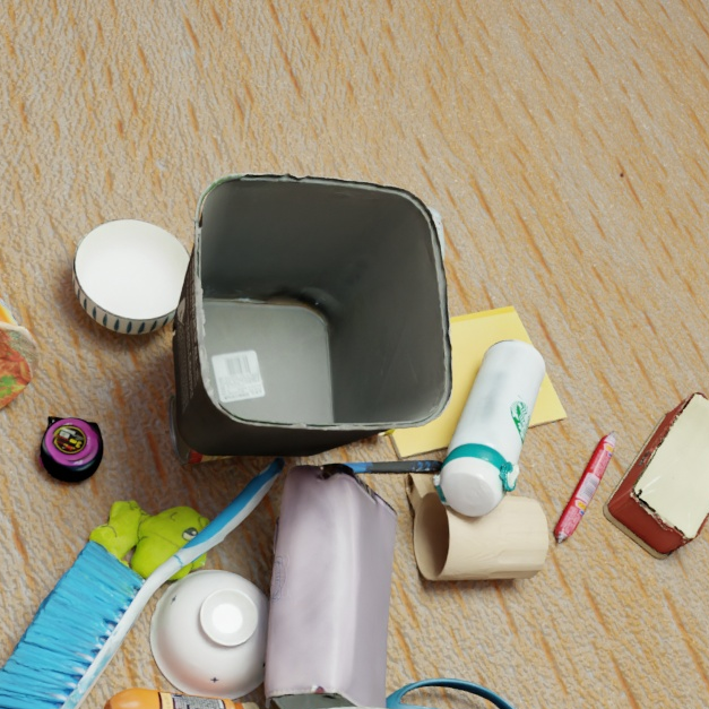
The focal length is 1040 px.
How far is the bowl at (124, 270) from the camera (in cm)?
102.1
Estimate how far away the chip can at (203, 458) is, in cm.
100.0
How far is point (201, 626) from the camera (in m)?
0.866
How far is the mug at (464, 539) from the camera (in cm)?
100.3
